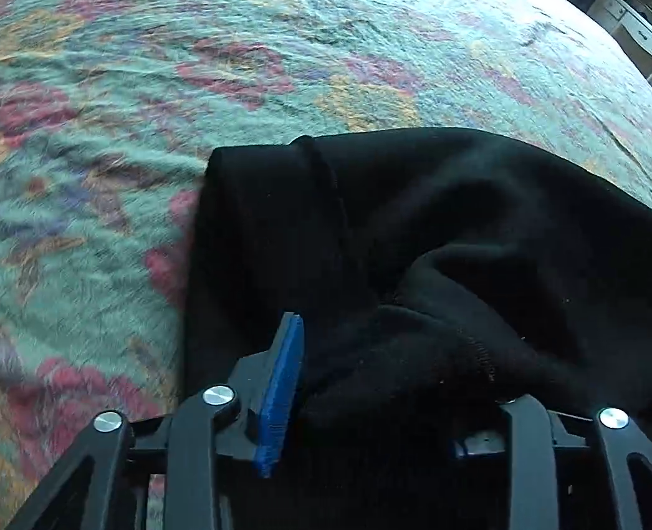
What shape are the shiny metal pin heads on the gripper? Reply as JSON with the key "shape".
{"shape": "round"}
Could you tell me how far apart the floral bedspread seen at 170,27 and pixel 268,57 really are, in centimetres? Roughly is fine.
8
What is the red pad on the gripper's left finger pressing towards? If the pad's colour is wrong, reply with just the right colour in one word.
Blue
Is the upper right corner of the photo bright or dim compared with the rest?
It is brighter than the rest, with the fabric there looking washed out.
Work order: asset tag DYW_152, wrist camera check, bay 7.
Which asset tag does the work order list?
Asset tag DYW_152
